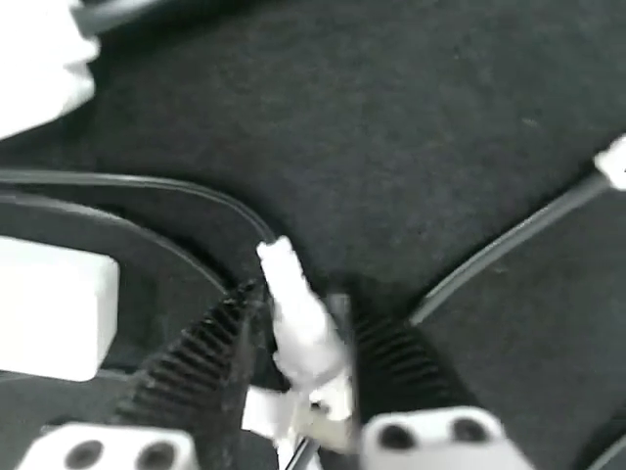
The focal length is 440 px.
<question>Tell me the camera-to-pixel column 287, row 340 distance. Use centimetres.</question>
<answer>12.0</answer>
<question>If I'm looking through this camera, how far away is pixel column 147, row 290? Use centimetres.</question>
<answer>12.5</answer>
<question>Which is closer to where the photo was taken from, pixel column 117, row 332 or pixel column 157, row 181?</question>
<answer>pixel column 157, row 181</answer>
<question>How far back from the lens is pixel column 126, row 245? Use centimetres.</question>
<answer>11.8</answer>
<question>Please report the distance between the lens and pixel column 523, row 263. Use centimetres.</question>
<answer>11.0</answer>
